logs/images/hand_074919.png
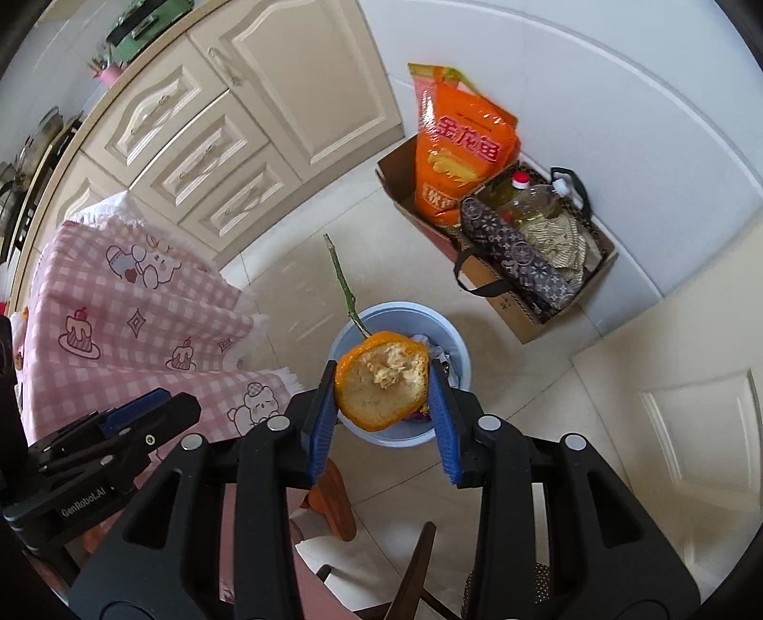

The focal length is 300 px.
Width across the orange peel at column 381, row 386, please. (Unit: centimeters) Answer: Looks like 4.1 centimetres.
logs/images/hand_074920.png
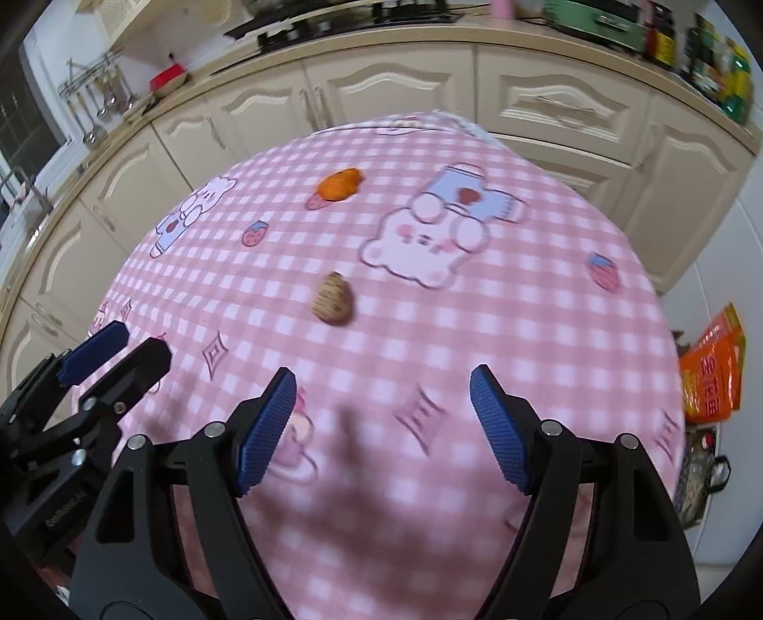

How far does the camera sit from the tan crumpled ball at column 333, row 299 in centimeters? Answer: The tan crumpled ball at column 333, row 299 sits about 16.6 centimetres away.
